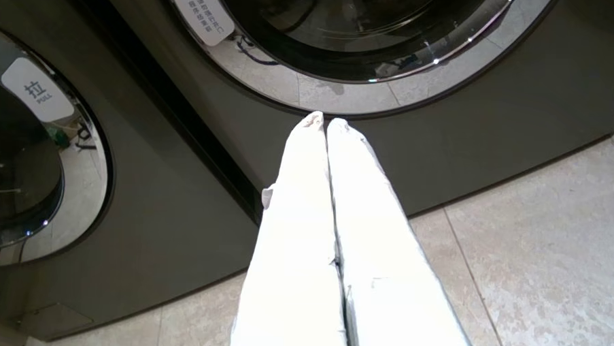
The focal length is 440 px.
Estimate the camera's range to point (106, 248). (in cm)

83.8 cm

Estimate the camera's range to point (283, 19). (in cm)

57.4 cm

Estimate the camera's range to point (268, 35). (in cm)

58.1 cm

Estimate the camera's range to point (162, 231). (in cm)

83.4 cm

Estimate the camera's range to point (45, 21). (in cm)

53.6 cm

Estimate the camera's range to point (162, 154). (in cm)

71.5 cm

